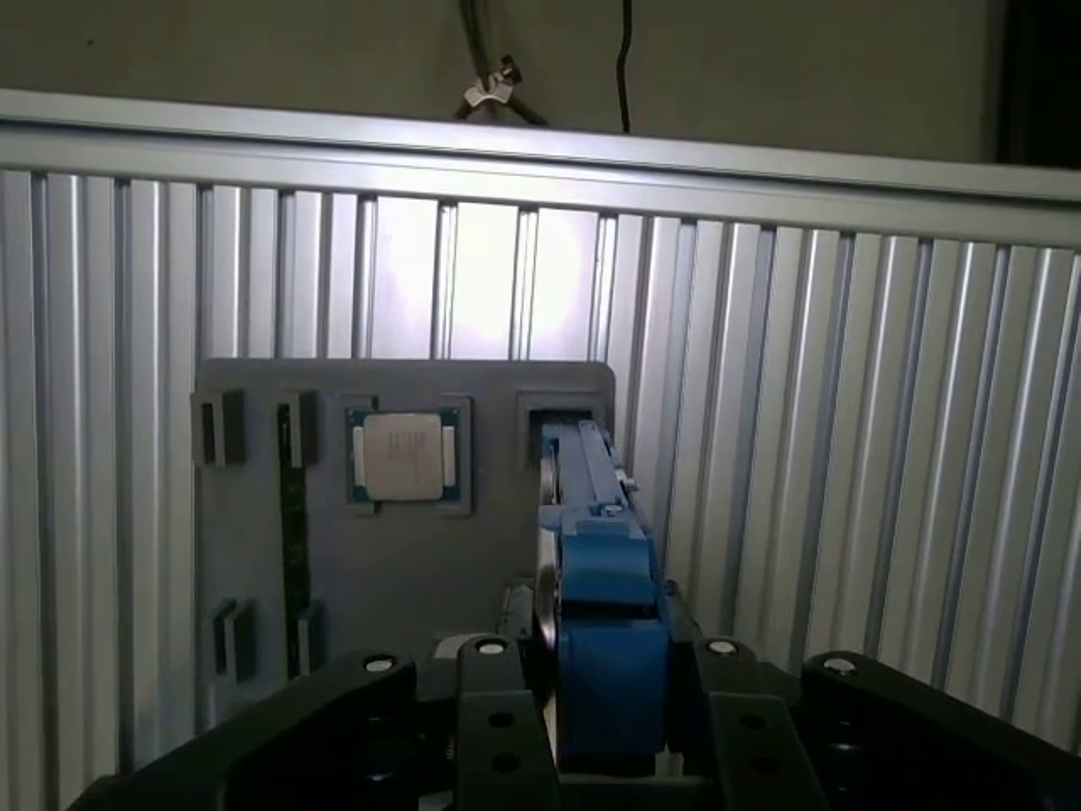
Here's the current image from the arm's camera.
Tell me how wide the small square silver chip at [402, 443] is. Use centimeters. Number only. 3.8
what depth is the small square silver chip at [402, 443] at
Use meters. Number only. 0.317
